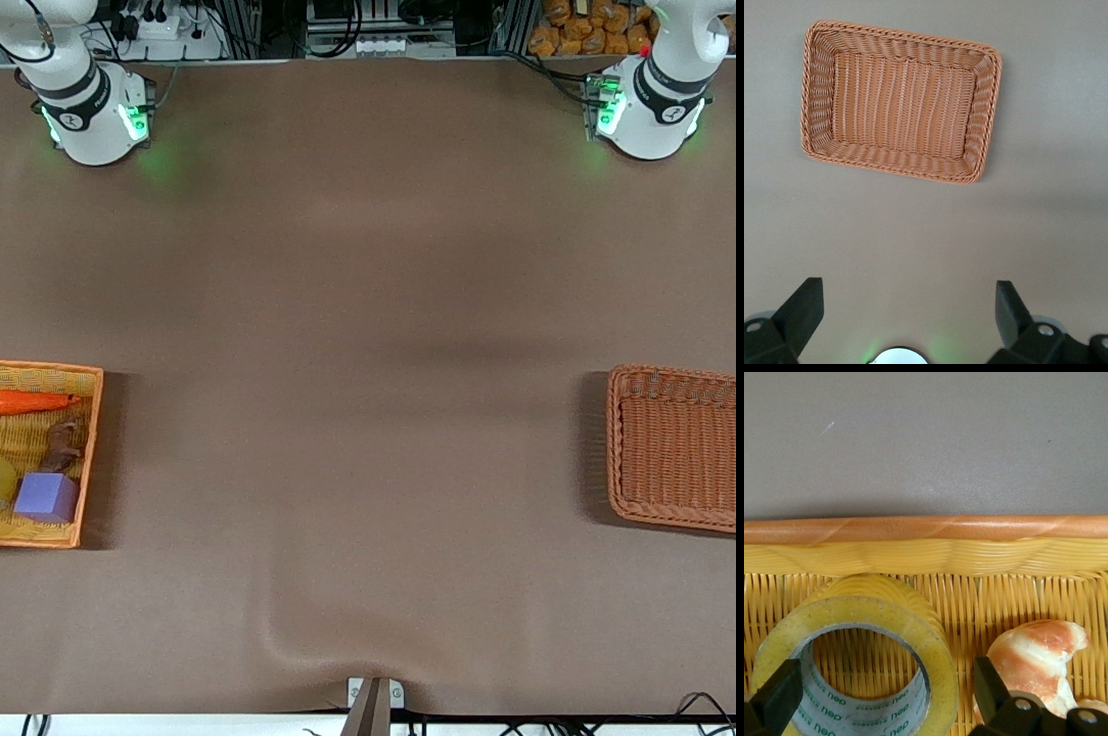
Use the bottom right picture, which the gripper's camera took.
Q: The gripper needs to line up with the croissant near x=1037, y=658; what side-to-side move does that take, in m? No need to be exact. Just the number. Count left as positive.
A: -0.08
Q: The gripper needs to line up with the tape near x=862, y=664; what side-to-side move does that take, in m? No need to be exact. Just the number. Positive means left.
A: +0.02
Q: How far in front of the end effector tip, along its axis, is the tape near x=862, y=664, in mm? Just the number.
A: 40
